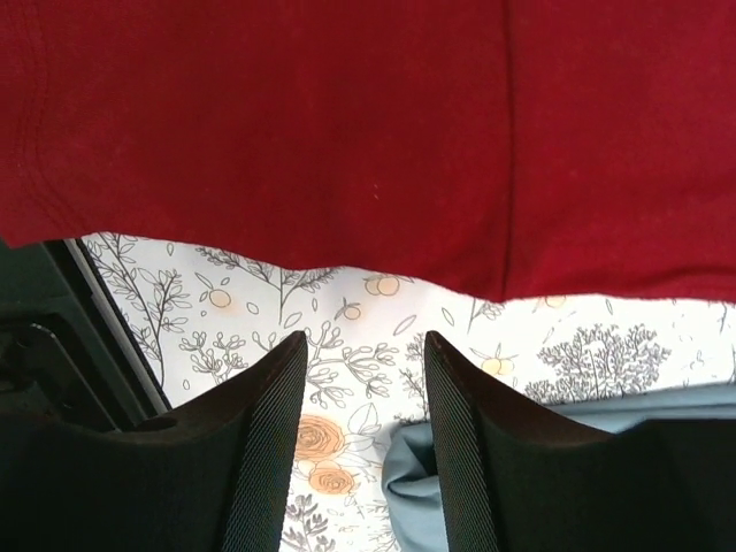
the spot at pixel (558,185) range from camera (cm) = 15
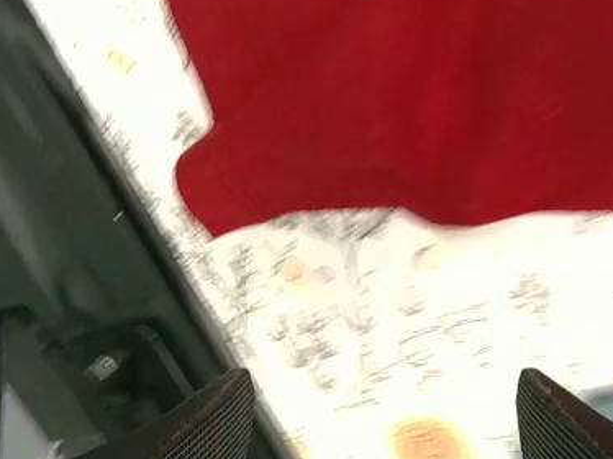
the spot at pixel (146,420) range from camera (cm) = 30
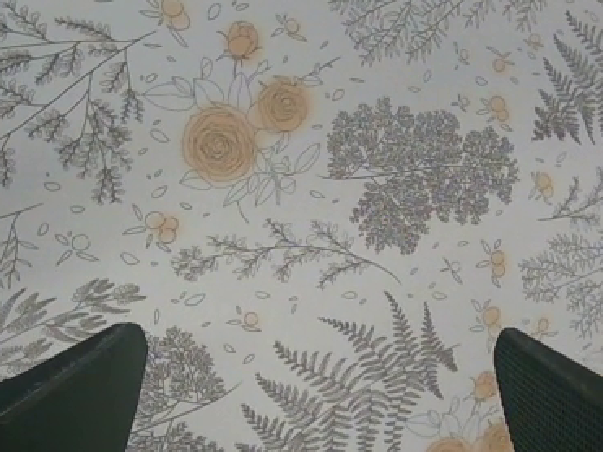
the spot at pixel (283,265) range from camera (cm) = 35
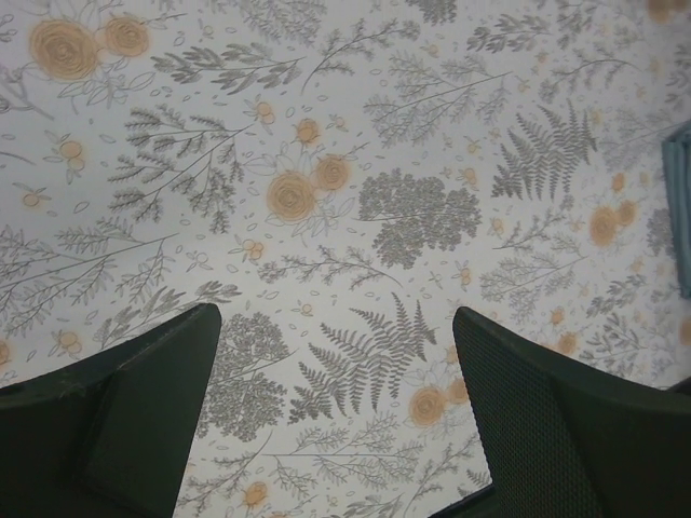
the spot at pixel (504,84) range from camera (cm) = 41
